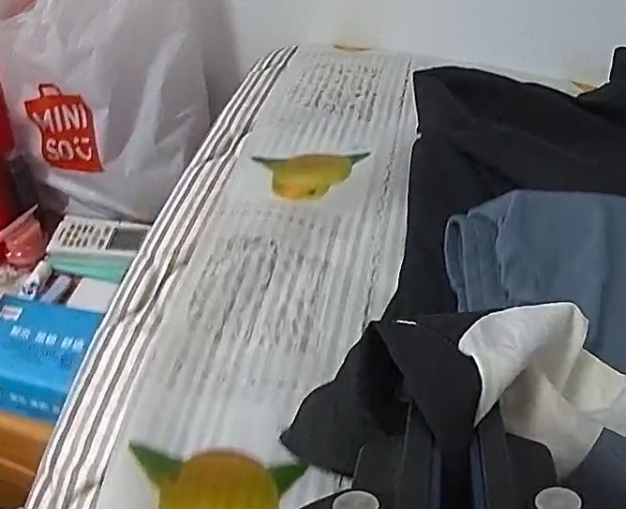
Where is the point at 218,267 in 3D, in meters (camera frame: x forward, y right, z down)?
(0.334, -0.055, 0.008)

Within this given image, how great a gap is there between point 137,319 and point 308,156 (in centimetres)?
17.3

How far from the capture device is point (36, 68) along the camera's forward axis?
480 millimetres

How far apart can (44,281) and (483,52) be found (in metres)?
0.488

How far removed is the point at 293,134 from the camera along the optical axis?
1.408 ft

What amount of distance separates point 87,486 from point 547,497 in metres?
0.228

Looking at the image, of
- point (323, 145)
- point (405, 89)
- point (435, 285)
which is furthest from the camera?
point (405, 89)

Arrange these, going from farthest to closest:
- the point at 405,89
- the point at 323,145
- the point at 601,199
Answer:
the point at 405,89 > the point at 323,145 > the point at 601,199

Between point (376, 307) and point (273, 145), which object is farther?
point (273, 145)

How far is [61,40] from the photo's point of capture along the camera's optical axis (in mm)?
453

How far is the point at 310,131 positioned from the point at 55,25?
0.251 meters

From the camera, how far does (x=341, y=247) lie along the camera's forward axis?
347 millimetres

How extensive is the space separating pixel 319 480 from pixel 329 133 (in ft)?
0.874

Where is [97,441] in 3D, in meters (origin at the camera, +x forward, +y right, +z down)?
(0.255, -0.107, 0.087)

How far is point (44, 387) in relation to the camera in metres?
0.401

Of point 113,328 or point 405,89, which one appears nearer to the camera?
point 113,328

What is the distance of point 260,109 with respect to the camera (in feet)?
1.504

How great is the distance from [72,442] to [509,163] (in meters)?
0.311

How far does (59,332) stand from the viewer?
1.420 ft

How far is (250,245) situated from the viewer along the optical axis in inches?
13.64

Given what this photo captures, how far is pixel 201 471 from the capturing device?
24.5 centimetres

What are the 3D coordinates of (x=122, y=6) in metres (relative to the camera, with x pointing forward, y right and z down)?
(0.463, -0.180, -0.213)

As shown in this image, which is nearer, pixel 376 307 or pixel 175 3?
pixel 376 307
